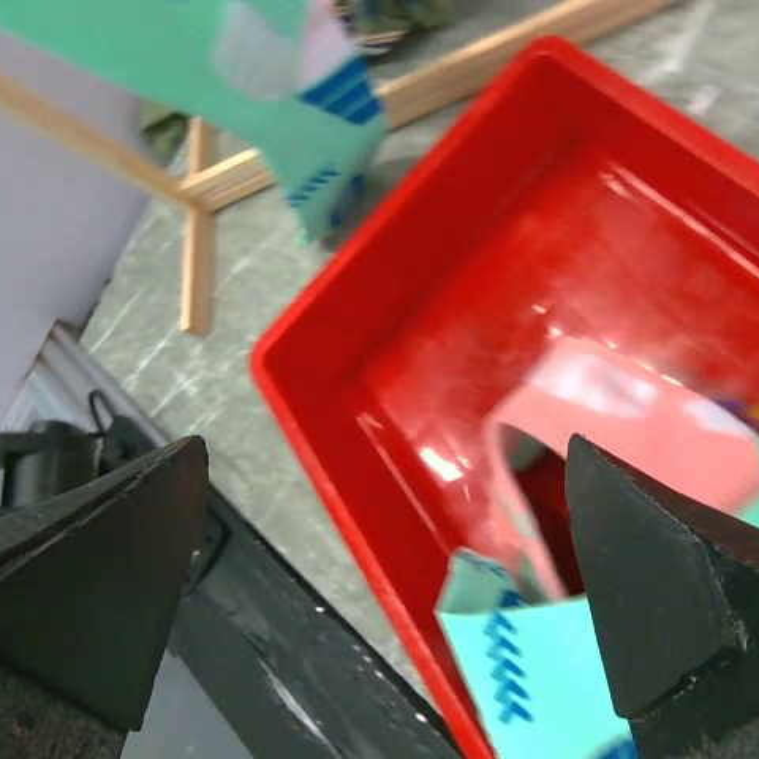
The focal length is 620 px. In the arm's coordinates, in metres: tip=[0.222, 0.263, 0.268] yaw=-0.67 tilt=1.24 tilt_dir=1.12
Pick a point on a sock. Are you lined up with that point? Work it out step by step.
Sock: at (271, 70)
Where the gripper would land, going straight down: (633, 520)
Offset right in the image ≈ -0.133 m
Offset up in the image ≈ 0.243 m
Image right, in the arm's axes = (cos(yaw), sin(yaw)) = (cos(-0.67), sin(-0.67)) = (0.784, -0.621)
Image up, in the arm's axes = (-sin(yaw), cos(yaw)) = (0.621, 0.784)
Move = offset right × image right + offset up × image up = -0.133 × (0.784, -0.621) + 0.243 × (0.621, 0.784) = (0.047, 0.273) m
Goal = tip + move = (0.222, 0.263) + (0.047, 0.273) = (0.269, 0.536) m
Distance to move = √(0.047² + 0.273²) = 0.277 m
Lined up (within 0.02 m)? 0.277 ≥ 0.02, so no
